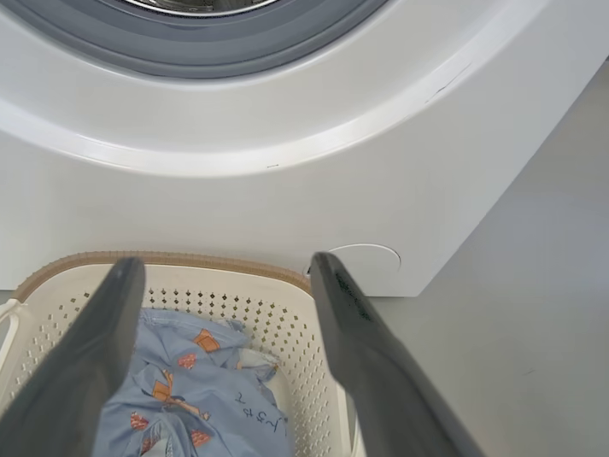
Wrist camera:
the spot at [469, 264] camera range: 63 cm
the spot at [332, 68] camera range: 30 cm
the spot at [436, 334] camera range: 55 cm
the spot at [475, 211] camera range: 42 cm
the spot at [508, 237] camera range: 68 cm
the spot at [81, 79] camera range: 27 cm
